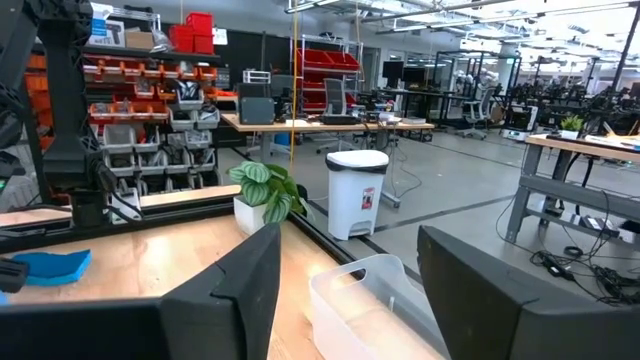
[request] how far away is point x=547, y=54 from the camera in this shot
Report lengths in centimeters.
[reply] I'd estimate 535.1 centimeters.
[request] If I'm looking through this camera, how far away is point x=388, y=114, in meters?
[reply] Estimated at 3.085 meters.
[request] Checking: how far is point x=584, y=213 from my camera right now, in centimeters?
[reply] 247.1 centimeters from the camera.
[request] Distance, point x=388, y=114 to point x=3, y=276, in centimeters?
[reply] About 298.2 centimeters, straight-line.
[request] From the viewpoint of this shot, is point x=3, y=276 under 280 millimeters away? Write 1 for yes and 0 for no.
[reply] 0
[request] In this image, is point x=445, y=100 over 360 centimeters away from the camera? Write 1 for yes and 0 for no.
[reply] 1
